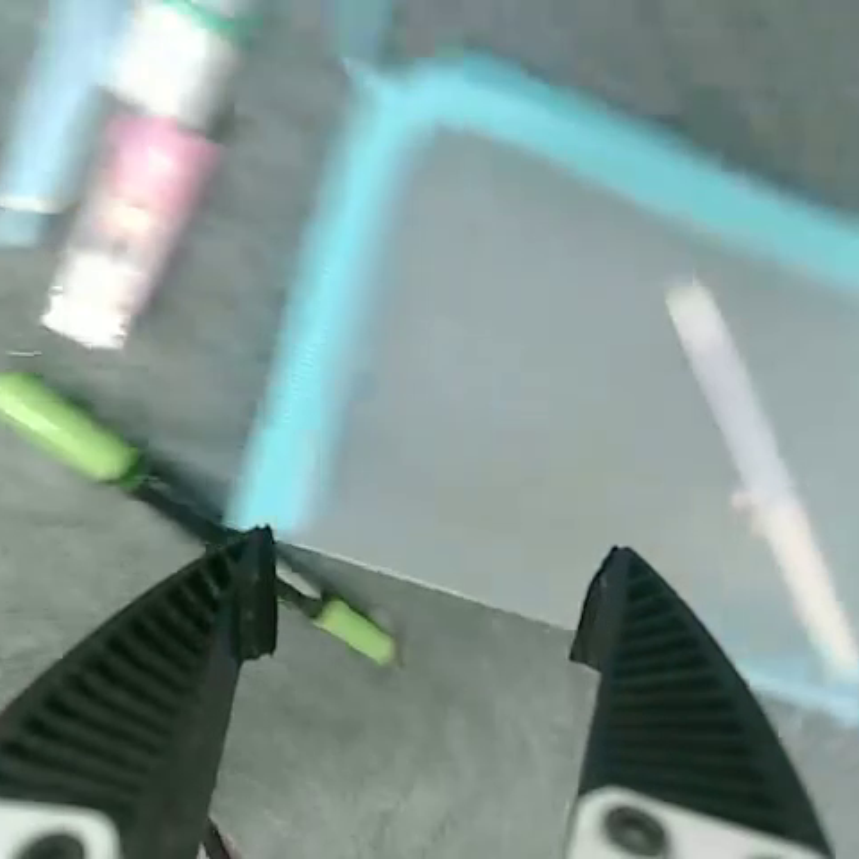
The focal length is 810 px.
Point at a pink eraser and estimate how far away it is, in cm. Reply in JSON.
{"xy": [154, 169], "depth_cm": 18.9}
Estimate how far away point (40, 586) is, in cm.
24.1
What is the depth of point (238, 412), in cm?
22.3
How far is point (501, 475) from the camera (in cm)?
23.1
